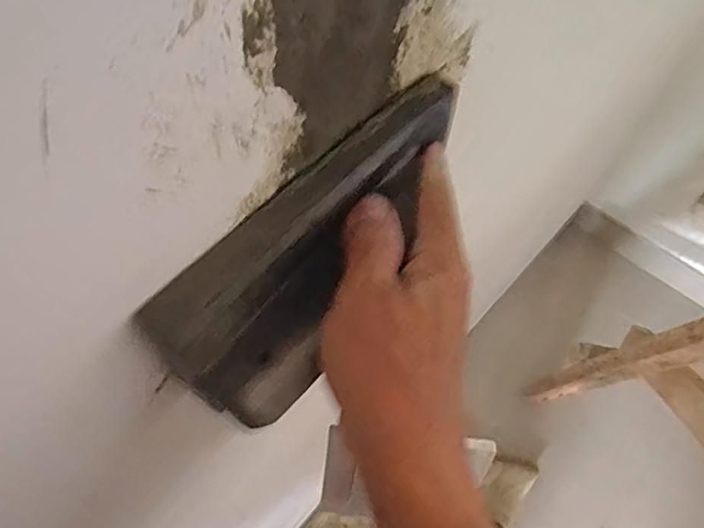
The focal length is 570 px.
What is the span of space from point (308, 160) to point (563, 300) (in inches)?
58.58

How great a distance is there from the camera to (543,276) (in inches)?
65.45

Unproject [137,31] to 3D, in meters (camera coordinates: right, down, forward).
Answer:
(-0.053, -0.057, 0.138)

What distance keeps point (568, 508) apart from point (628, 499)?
12.8cm

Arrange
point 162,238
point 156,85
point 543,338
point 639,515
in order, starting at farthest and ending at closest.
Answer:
1. point 543,338
2. point 639,515
3. point 162,238
4. point 156,85

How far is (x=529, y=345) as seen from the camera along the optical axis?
1606 mm

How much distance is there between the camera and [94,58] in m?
0.133

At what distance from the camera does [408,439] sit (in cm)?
21.2

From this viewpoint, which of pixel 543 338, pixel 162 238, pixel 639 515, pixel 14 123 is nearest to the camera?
pixel 14 123

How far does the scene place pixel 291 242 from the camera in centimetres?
23.9

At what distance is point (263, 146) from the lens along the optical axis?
0.711 ft

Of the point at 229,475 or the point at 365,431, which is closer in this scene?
the point at 365,431

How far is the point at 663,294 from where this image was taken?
56.45 inches

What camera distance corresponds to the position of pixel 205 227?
0.217m

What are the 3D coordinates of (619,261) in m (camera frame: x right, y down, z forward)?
(0.699, -0.005, 1.546)

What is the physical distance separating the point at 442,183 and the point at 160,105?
0.147 meters

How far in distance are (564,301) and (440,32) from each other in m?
1.444

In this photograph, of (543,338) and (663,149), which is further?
(543,338)

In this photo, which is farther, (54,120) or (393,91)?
(393,91)

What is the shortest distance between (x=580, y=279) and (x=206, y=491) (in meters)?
1.374

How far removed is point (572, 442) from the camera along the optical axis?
4.501ft

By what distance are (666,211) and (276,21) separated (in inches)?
58.02

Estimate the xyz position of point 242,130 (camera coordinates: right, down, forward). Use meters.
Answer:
(-0.039, -0.047, 0.200)
